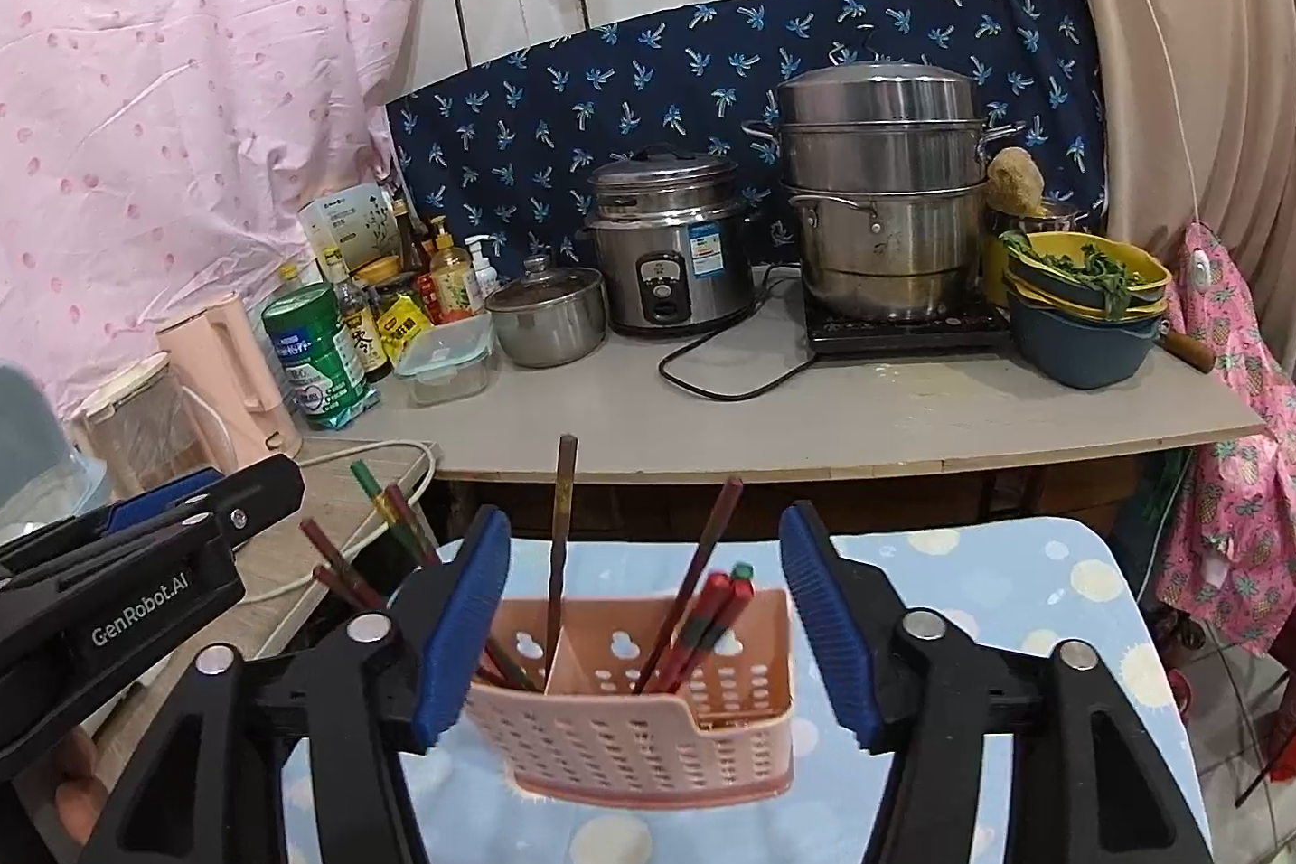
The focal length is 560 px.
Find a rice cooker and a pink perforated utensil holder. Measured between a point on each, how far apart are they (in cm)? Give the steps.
Rice cooker: pixel (664, 220), depth ≈ 76.1 cm
Pink perforated utensil holder: pixel (714, 743), depth ≈ 23.9 cm
Offset across the image ≈ 40.4 cm
Depth offset = 76.1 - 23.9 = 52.2 cm
Total distance = √(offset across the image² + depth offset²) = √(40.4² + 52.2²) = 66.0 cm
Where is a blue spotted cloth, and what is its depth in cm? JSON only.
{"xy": [498, 147], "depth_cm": 105.1}
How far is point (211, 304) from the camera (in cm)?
52.8
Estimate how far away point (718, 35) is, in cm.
84.8
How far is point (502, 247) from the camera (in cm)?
119.9
